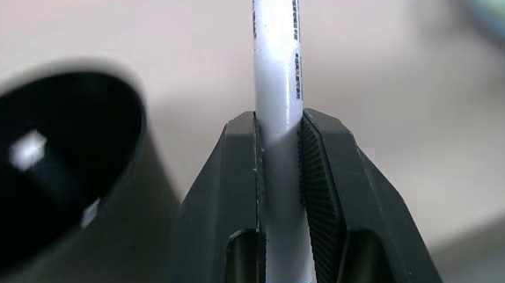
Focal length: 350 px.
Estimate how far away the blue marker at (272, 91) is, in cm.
9.3
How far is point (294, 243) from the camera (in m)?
0.09
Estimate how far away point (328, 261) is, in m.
0.06
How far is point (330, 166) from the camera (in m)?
0.07
